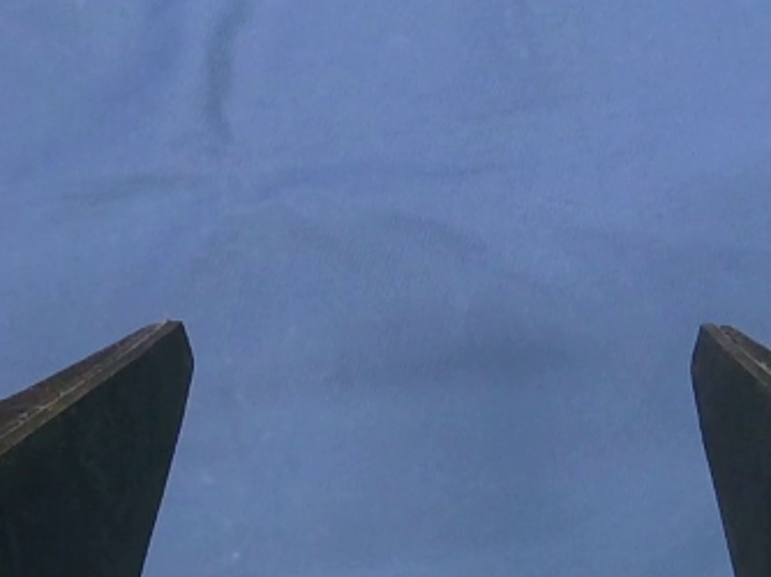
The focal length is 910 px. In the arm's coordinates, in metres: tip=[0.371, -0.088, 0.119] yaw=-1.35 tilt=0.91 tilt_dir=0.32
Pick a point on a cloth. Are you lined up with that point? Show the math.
Cloth: at (105, 61)
Going straight down, the gripper lands at: (499, 313)
Gap right in the picture ≈ -0.114 m
Gap up in the picture ≈ 0.072 m
Picture right, in the arm's axes = (cos(yaw), sin(yaw)) = (cos(-1.35), sin(-1.35)) = (0.219, -0.976)
Picture up, in the arm's axes = (-sin(yaw), cos(yaw)) = (0.976, 0.219)
Move = gap right × picture right + gap up × picture up = -0.114 × (0.219, -0.976) + 0.072 × (0.976, 0.219) = (0.045, 0.127) m
New position = tip + move = (0.371, -0.088) + (0.045, 0.127) = (0.416, 0.039) m
Distance to move = √(0.045² + 0.127²) = 0.135 m
Lined up (within 0.02 m)? 0.135 ≥ 0.02, so no
